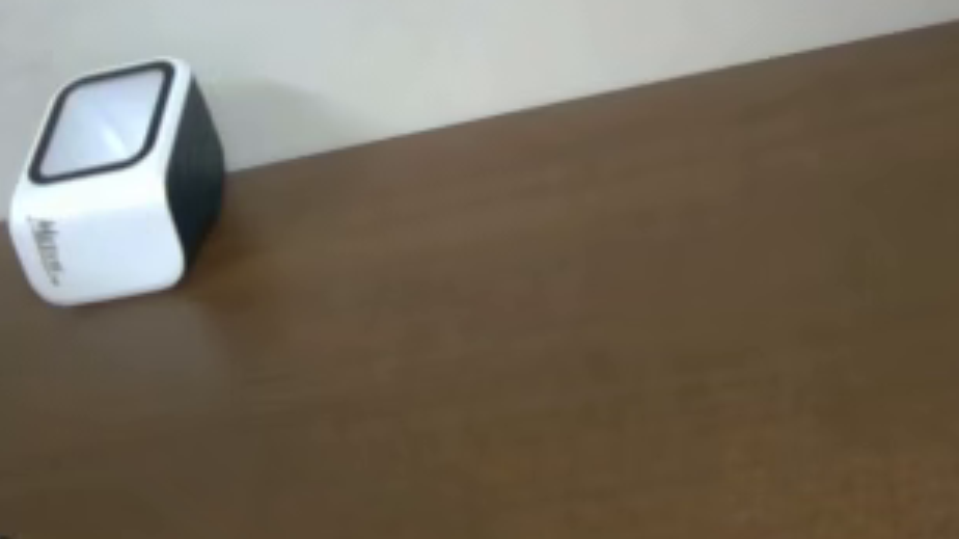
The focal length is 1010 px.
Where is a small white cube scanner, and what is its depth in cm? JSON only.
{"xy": [116, 204], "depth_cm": 51.1}
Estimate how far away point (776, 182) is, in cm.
48.2
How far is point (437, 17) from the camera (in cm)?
60.1
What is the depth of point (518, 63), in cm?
61.5
